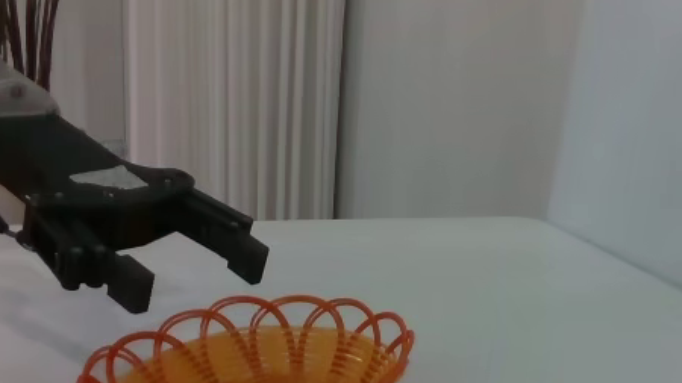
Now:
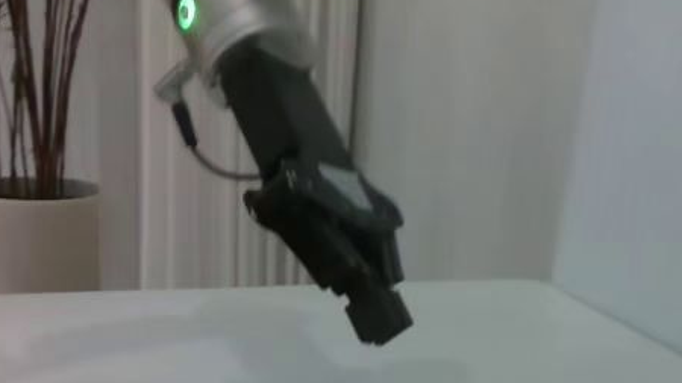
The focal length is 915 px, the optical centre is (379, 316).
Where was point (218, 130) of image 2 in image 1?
[208, 72]
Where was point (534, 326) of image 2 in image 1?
[531, 259]
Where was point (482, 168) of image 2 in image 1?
[476, 109]
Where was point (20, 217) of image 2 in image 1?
hidden
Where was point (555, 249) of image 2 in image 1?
[551, 185]
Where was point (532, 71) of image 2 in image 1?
[528, 9]
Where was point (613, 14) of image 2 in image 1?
out of view
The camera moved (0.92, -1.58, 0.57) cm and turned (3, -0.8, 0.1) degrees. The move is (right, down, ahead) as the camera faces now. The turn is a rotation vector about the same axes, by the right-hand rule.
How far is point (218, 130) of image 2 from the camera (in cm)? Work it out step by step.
Match in image 1: (208, 72)
Lens distortion: small
With the camera's turn undone = (208, 72) rotated by (-3, 0.8, -0.1) degrees = (223, 123)
Parallax in y = 123 - 130 = -7 px, too small to triangulate
Depth ≈ 196.3 cm
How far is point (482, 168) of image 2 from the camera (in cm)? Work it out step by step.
Match in image 1: (476, 109)
Lens distortion: small
With the camera's turn undone = (476, 109) rotated by (-3, 0.8, -0.1) degrees = (488, 158)
Parallax in y = 158 - 168 = -10 px
Pixels from centre = 158 - 316 = -158 px
Depth = (focal length × move down - pixels from centre × move ahead) / parallax = (915 × (-1.58) - (-158) × 0.57) / (-10) = (-1445.7 - (-90.06)) / (-10) = -1355.64 / (-10) = 135.6 cm
